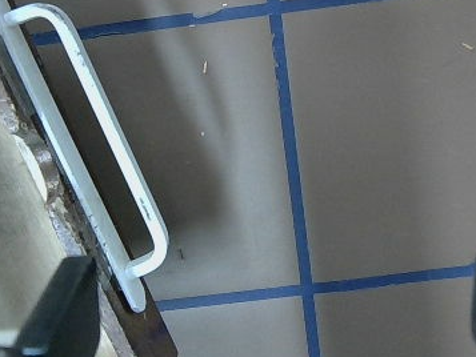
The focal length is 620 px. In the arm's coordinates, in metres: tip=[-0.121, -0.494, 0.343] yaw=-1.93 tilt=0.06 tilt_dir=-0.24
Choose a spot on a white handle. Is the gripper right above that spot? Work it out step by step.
White handle: at (8, 19)
Spot straight below the gripper: (267, 101)
Offset right in the picture ≈ -0.138 m
Offset up in the picture ≈ 0.066 m
Picture right, in the arm's axes = (cos(yaw), sin(yaw)) = (cos(-1.93), sin(-1.93)) = (-0.352, -0.936)
Picture up, in the arm's axes = (-sin(yaw), cos(yaw)) = (0.936, -0.352)
Move = offset right · picture right + offset up · picture up = -0.138 · (-0.352, -0.936) + 0.066 · (0.936, -0.352) = (0.110, 0.106) m
Target = tip + move = (-0.121, -0.494) + (0.110, 0.106) = (-0.011, -0.388) m
Distance to move = √(0.110² + 0.106²) = 0.153 m
Lined up (within 0.02 m)? 0.153 ≥ 0.02, so no
